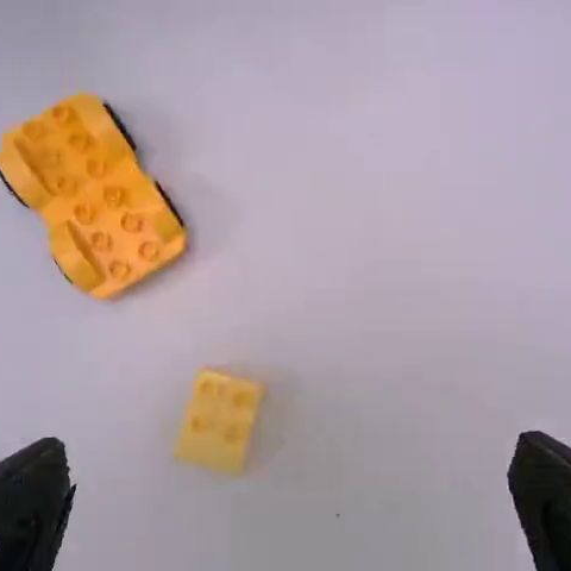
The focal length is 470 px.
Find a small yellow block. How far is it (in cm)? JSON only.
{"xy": [223, 409], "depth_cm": 21.5}
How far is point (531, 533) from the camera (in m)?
0.09
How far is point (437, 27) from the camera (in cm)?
26.5
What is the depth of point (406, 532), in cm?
23.2
